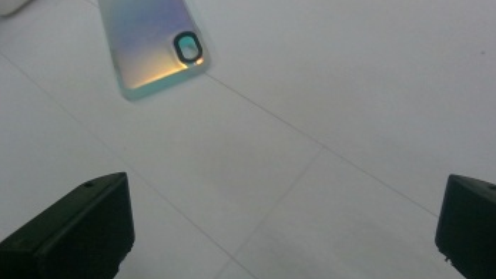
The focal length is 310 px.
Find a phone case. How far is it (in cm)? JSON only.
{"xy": [160, 54], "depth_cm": 24.5}
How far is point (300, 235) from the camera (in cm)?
18.5
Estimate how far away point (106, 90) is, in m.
0.252
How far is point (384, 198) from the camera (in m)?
0.187
